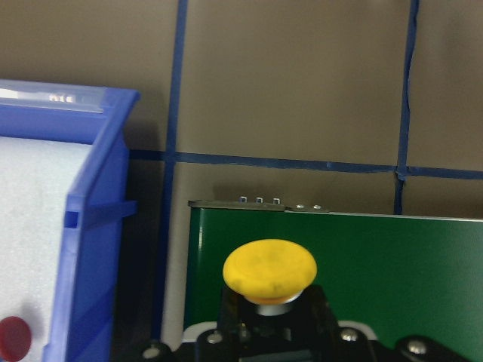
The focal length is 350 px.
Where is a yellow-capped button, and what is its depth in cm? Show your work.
Position in the image: (267, 271)
Opposite edges: (223, 271), (316, 271)
Apparent span = 316 - 223 = 93 px
Physical span ≈ 4.1 cm
Depth = focal length × physical span / apparent span = 350 × 4.1 / 93 = 15.4 cm
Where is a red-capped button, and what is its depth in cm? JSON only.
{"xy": [16, 335], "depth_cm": 30.3}
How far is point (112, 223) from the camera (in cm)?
30.1
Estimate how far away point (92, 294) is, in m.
0.269
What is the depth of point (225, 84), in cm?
36.4
